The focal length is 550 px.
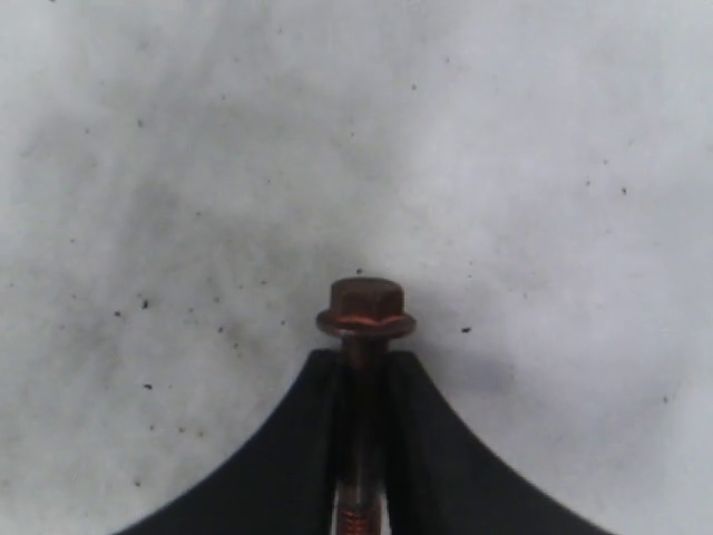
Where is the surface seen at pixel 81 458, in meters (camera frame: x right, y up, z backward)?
(-0.059, -0.046, -0.120)

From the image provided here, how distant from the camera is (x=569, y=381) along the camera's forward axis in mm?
135

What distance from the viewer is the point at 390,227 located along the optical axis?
130 millimetres

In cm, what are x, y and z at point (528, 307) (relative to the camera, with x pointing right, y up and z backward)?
(4.2, -1.5, -13.4)

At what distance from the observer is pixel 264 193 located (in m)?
0.126

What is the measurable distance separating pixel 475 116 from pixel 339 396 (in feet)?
0.243

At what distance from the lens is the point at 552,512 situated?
0.063 m

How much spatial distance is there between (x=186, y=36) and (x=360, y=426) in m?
0.093

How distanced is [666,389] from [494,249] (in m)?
0.056

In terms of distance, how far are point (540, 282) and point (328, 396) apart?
0.218ft

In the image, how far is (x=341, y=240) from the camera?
0.128 m

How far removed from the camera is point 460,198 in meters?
0.132

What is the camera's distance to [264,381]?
12.5 centimetres

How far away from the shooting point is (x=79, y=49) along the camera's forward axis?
122mm
